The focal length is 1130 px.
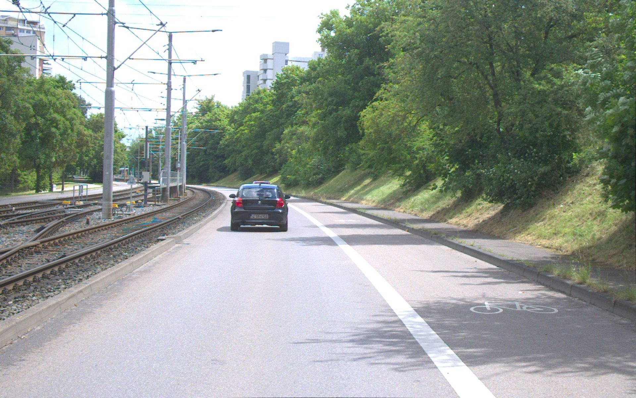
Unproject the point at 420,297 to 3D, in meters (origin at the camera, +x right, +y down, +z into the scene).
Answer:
(1.40, 1.36, 15.22)

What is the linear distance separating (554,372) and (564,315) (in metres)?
3.90

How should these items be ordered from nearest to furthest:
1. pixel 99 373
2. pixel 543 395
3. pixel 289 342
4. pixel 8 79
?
pixel 543 395 → pixel 99 373 → pixel 289 342 → pixel 8 79

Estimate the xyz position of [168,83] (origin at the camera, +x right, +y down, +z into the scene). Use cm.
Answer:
(-940, -703, 7226)

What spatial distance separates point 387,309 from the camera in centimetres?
1375

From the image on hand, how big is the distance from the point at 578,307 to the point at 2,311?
22.5 ft

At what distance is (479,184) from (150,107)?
123 feet

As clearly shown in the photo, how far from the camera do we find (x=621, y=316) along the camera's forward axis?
13005mm

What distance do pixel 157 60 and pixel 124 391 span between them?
34105 millimetres

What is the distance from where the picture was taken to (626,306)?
1293 cm

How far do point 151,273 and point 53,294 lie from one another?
4.35m

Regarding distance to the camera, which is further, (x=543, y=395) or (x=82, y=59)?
(x=82, y=59)

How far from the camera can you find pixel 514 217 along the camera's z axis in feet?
101

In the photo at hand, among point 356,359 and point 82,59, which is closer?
point 356,359

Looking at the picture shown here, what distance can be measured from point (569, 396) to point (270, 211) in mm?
24766

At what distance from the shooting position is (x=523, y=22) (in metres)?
29.1

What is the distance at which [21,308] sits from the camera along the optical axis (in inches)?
495

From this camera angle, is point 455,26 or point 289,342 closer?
point 289,342

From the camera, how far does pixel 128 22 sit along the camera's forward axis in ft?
136

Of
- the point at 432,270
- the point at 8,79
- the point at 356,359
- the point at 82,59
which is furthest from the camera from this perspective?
the point at 8,79

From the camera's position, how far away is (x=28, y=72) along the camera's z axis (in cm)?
7098

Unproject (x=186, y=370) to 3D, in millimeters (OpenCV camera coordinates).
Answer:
(-1060, 1427, 9319)

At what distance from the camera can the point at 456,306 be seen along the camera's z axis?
14.2 metres
